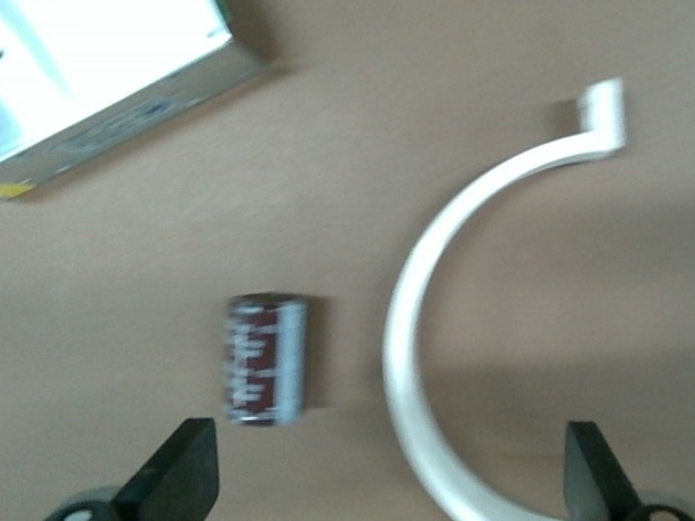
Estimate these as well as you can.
Should I advise someone starting from the white curved bracket to search to the right in the image for the capacitor? -> No.
Looking at a see-through print of this image from the printed side, is the capacitor to the left or right of the white curved bracket? -> Left.
Suppose you stand behind the camera facing the same way. Which shoulder, left or right, is the silver metal plate at (58, 26) closer to? -> Left.
